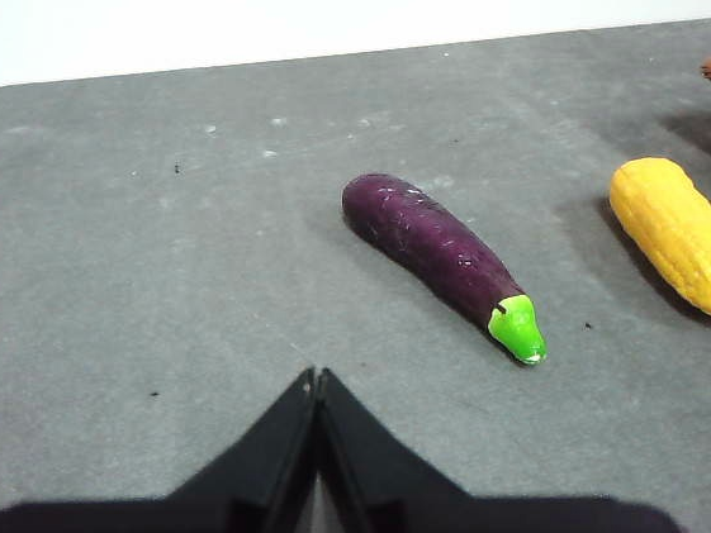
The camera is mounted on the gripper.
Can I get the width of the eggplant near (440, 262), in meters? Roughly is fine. 0.04 meters.
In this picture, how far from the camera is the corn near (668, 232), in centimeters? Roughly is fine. 31 centimeters.
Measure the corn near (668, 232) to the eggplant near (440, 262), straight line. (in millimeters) 122 millimeters.
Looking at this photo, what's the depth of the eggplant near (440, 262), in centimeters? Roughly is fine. 31 centimeters.
